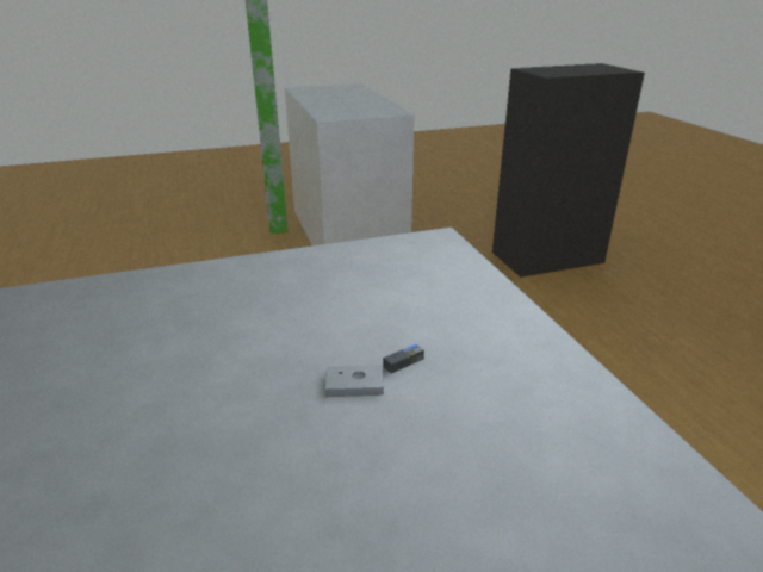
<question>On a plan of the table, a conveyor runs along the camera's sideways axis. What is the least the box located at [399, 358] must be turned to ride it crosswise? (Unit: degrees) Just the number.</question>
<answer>55</answer>
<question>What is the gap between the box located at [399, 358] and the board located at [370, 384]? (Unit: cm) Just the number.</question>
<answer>0.7</answer>
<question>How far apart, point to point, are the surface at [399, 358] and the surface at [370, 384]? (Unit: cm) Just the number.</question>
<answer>5.8</answer>
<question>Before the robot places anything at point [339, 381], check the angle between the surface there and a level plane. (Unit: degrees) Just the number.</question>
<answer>1</answer>
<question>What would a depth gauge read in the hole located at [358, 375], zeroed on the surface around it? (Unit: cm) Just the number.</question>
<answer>0.6</answer>
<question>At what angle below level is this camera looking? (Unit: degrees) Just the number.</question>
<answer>29</answer>
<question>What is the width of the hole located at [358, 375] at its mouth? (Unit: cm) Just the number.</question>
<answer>1.6</answer>
